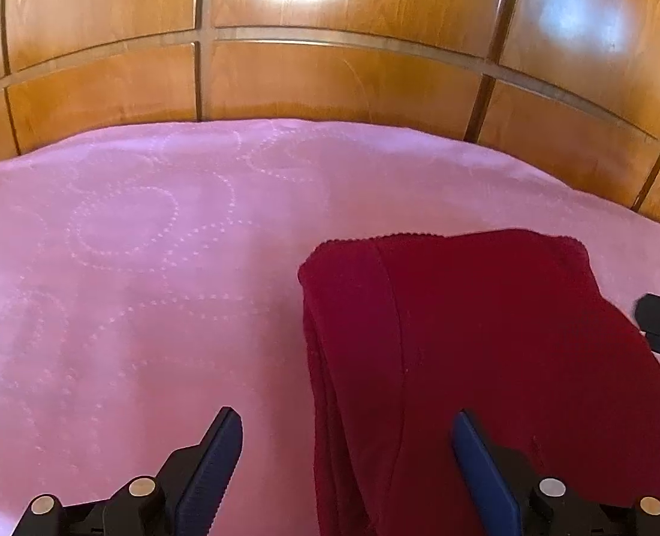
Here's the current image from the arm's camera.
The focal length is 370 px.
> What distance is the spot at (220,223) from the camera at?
12 inches
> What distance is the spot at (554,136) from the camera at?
19 inches
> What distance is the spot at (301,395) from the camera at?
8 inches
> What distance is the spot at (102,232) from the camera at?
11 inches
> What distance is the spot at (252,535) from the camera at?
5 inches
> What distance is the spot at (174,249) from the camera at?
11 inches
